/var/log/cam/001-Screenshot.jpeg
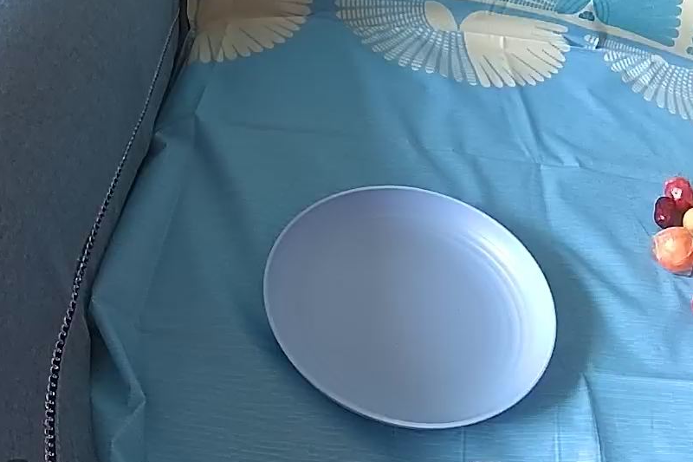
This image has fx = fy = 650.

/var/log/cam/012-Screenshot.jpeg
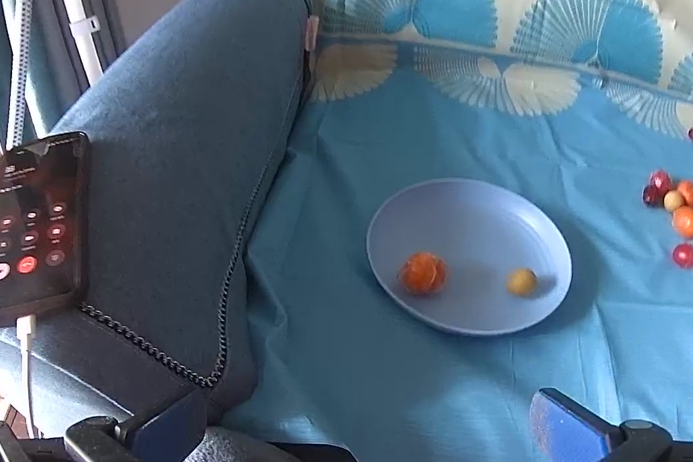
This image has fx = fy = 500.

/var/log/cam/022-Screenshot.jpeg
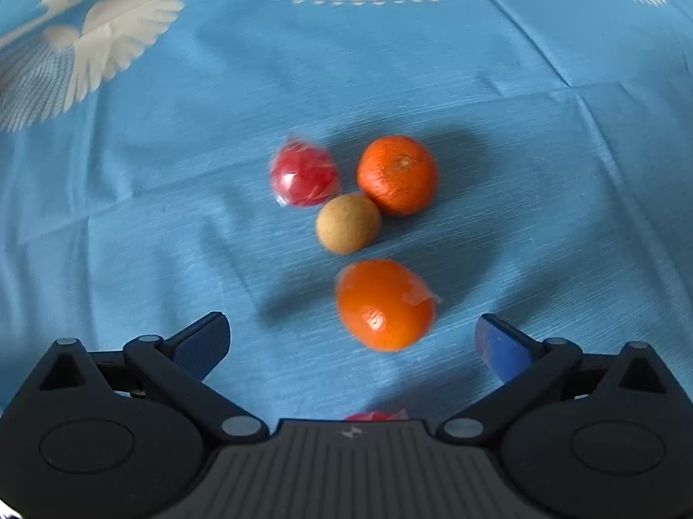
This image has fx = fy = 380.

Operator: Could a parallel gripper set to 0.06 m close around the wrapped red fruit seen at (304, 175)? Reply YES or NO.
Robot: YES
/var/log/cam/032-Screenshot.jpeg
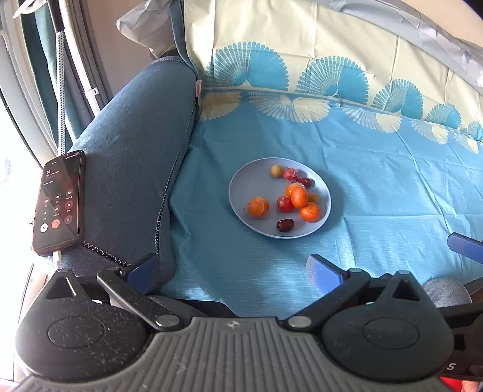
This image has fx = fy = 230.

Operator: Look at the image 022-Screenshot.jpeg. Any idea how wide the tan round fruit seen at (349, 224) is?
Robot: Probably around 0.029 m.
